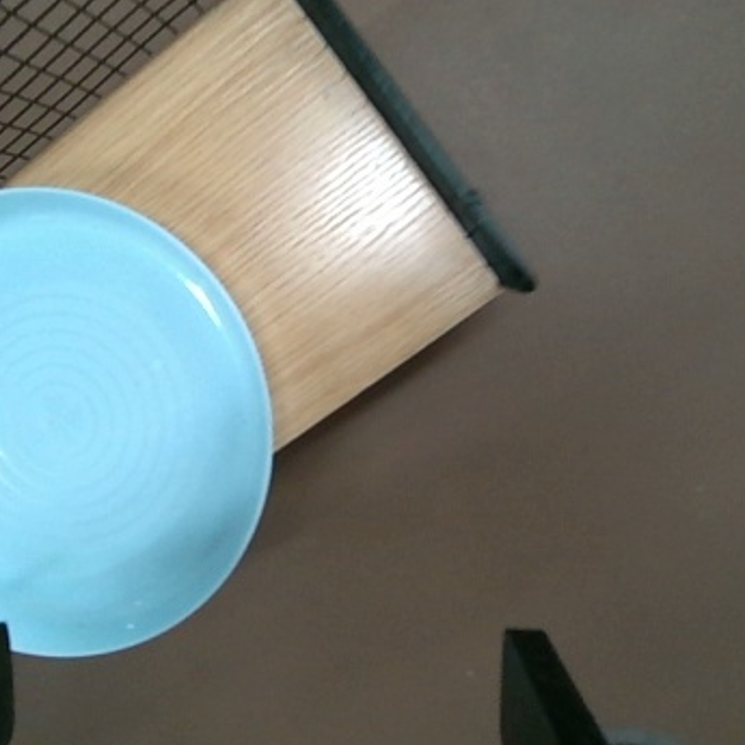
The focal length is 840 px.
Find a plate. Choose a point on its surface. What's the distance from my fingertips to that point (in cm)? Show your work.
Where the fingertips would meet: at (265, 651), depth: about 16.4 cm
Plate: at (48, 409), depth: about 34.0 cm
Forward = object depth - fingertip depth = 34.0 - 16.4 = 17.6 cm
Right of the fingertips: about -10.0 cm
Down from the fingertips: about -3.4 cm
Distance = sqrt(forward^2 + right^2 + down^2) = sqrt(17.6^2 + (-10.0)^2 + (-3.4)^2) = 20.5 cm
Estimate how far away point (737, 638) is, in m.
0.466
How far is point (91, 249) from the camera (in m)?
0.327
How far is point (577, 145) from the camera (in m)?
0.455
